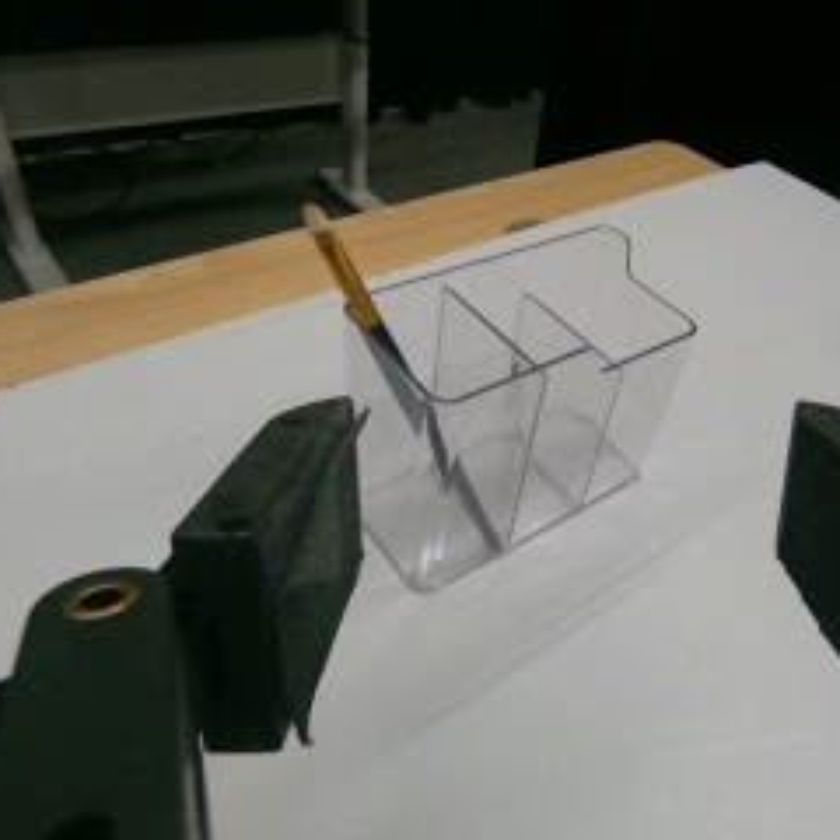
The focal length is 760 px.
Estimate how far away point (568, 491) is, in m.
0.316
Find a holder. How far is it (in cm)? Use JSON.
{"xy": [516, 404], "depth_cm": 24.7}
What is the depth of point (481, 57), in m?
2.383
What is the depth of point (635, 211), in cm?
56.1
